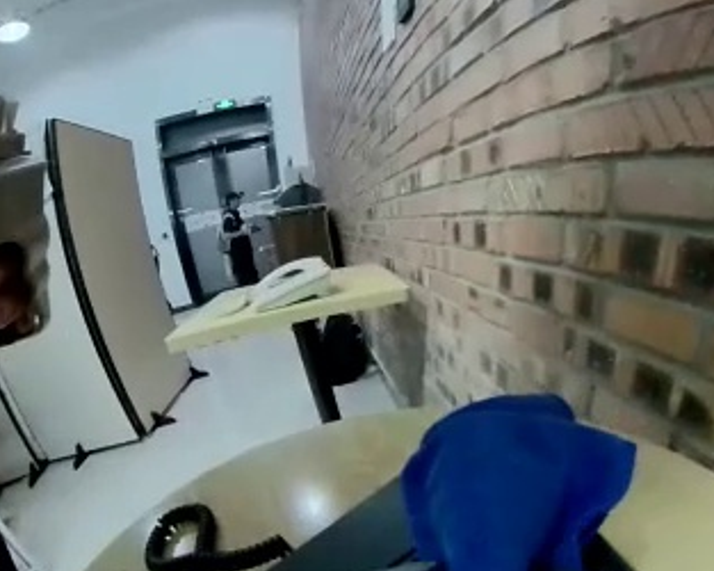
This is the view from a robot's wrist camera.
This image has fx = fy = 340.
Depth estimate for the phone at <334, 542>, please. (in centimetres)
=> 14.2 cm.
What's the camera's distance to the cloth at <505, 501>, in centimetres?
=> 8.1 cm.
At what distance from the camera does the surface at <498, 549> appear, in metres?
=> 0.072 m.
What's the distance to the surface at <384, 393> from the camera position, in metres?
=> 1.921 m.
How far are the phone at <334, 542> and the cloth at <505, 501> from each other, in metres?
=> 0.103 m.
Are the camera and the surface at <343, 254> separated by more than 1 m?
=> Yes.
